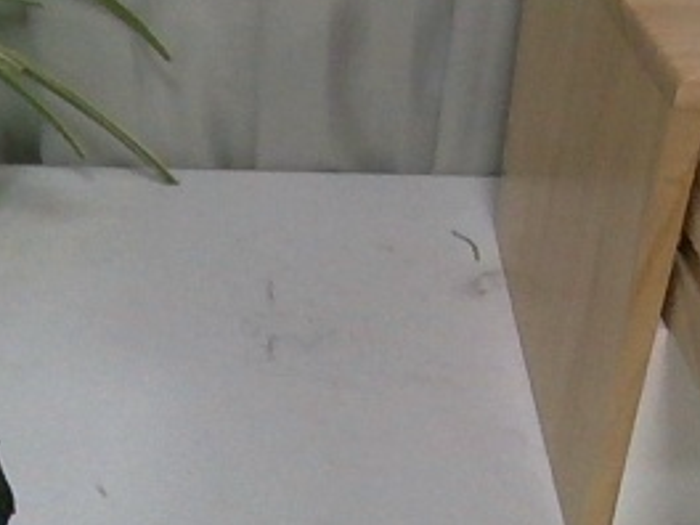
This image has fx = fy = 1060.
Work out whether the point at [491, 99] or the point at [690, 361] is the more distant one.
point at [491, 99]
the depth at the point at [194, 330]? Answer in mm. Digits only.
559
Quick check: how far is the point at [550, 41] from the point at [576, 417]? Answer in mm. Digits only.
183
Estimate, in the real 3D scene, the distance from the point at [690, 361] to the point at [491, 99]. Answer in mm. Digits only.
338
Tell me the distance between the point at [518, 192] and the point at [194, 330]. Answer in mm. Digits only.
189
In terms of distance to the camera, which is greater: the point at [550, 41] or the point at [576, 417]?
point at [550, 41]
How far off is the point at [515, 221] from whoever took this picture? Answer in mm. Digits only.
584
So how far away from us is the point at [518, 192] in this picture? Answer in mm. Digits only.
578
